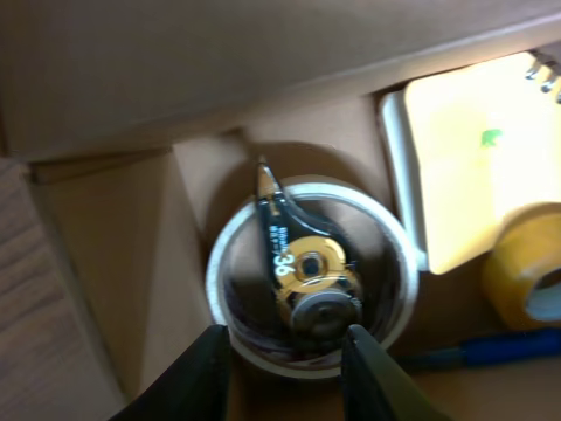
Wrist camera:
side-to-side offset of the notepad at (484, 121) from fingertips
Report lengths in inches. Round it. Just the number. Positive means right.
+3

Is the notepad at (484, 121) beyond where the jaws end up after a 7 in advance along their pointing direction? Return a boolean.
False

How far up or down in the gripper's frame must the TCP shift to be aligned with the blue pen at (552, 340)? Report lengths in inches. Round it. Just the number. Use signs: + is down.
+2

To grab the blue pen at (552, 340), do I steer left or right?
right

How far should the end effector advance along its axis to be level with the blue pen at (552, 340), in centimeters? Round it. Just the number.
5

